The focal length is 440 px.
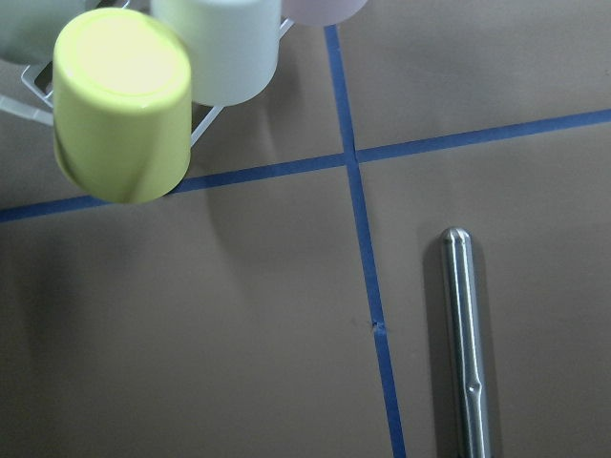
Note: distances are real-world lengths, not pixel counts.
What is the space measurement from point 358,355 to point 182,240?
16.4 centimetres

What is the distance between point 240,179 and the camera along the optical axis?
1.134 ft

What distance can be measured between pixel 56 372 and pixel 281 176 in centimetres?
23.6

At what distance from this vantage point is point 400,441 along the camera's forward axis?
349 mm

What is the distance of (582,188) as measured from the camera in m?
0.342

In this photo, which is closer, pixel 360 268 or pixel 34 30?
pixel 34 30

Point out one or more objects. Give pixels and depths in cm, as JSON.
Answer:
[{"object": "steel muddler", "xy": [468, 344], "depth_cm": 33.1}]

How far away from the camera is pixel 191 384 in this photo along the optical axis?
350 millimetres

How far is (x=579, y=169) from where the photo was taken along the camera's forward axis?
1.122 feet

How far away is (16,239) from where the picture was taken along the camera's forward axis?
0.349 meters

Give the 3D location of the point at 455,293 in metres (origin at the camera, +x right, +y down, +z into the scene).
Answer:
(0.112, 0.046, 0.332)

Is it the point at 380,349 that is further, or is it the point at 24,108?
the point at 380,349

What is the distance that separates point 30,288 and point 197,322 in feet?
0.443

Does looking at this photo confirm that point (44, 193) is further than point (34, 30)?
Yes

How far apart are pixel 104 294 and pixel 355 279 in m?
0.197

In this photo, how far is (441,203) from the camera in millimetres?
344

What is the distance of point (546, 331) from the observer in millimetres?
345

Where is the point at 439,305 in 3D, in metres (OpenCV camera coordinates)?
(0.104, 0.058, 0.346)
